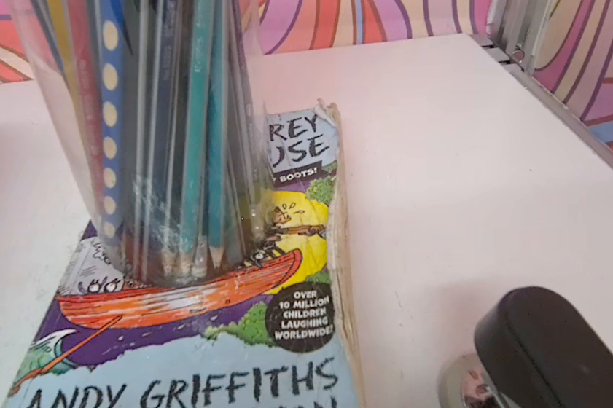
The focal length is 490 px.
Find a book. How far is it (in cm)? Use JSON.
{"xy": [196, 388], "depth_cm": 17.4}
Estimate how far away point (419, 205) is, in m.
0.276
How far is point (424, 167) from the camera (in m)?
0.300
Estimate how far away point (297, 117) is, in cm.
28.9
